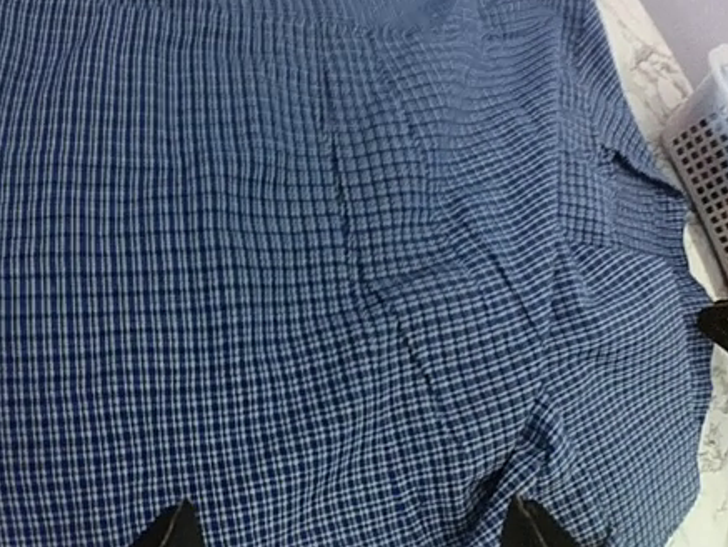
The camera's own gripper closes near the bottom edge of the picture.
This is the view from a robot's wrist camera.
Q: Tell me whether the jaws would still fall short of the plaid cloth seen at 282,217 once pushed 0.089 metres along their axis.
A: yes
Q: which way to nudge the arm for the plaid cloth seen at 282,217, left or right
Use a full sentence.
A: Horizontally, the plaid cloth seen at 282,217 is offset from the gripper to the left.
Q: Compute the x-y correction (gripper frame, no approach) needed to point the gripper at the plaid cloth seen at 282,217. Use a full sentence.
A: The in-plane displacement from the gripper axis to the plaid cloth seen at 282,217 amounts to 0.035 metres to the left and 0.022 metres down.
